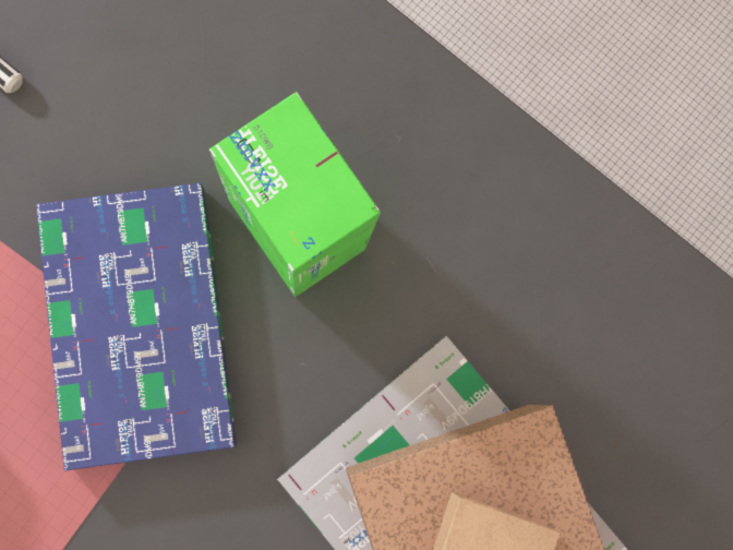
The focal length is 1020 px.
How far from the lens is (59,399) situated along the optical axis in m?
0.748

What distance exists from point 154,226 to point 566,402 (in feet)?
1.136

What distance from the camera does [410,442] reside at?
0.779 metres

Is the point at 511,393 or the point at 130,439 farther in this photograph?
the point at 511,393

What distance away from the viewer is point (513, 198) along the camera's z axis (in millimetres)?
816

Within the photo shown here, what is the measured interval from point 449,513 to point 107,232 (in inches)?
12.89

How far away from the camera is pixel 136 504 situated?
770 millimetres

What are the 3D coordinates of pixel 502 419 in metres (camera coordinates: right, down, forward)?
(0.097, 0.104, 0.735)

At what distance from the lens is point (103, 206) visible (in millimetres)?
767

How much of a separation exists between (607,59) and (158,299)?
1.158 m

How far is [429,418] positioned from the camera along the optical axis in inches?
30.80

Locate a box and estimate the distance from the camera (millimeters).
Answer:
[296, 193], 636 millimeters

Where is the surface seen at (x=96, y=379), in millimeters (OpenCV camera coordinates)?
(-201, 78, 752)

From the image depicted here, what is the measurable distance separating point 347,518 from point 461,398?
0.126m

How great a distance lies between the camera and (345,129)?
2.673ft

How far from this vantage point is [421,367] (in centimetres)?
78.7
